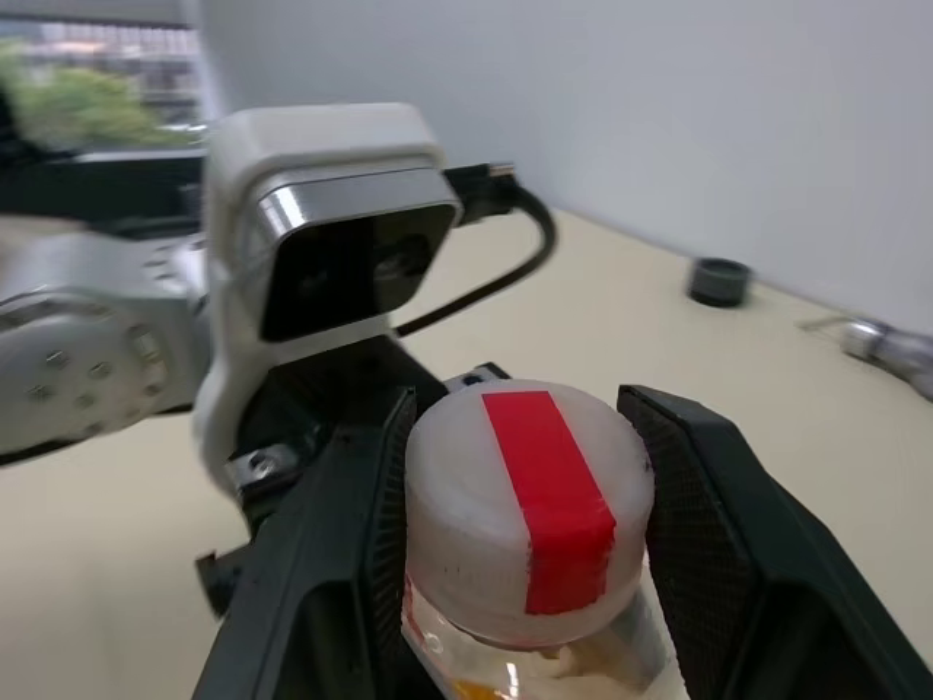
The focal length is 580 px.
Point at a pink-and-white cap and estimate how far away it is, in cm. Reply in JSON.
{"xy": [525, 511], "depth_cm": 7.5}
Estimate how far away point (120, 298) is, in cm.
17.9
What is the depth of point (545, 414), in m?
0.09
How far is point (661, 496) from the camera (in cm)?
8.1
